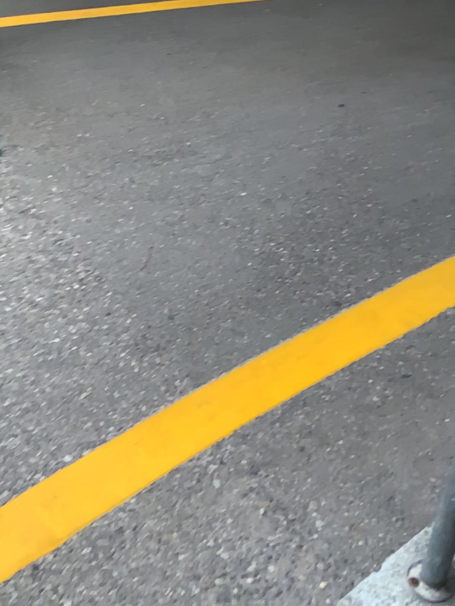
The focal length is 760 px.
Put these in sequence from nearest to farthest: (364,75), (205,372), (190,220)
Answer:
(205,372) < (190,220) < (364,75)

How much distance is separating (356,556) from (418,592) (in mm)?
187

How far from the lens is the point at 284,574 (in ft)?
4.73

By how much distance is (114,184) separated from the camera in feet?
8.53

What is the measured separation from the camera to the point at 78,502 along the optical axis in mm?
1572

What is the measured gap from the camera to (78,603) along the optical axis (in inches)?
55.1

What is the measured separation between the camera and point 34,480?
5.30 feet

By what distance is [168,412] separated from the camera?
69.5 inches

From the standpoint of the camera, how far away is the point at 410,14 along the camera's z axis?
424cm

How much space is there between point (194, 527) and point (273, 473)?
0.21 m

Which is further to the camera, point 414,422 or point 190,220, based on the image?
point 190,220

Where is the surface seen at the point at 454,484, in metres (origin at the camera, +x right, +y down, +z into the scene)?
(0.34, 0.27, 1.17)

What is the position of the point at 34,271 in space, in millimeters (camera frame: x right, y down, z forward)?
(-556, -92, 2194)

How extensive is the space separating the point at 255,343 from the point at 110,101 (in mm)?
1653

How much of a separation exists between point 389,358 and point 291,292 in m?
0.34

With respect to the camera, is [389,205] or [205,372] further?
[389,205]

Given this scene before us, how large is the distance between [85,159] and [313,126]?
0.91m

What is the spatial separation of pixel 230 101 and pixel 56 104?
2.39ft

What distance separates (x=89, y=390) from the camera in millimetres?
1826

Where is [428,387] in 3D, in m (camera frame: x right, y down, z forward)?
(0.48, 0.20, 1.83)

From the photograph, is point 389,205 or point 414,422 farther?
point 389,205

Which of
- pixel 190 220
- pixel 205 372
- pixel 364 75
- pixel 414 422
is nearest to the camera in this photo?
pixel 414 422

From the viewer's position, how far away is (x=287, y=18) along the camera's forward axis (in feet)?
13.6
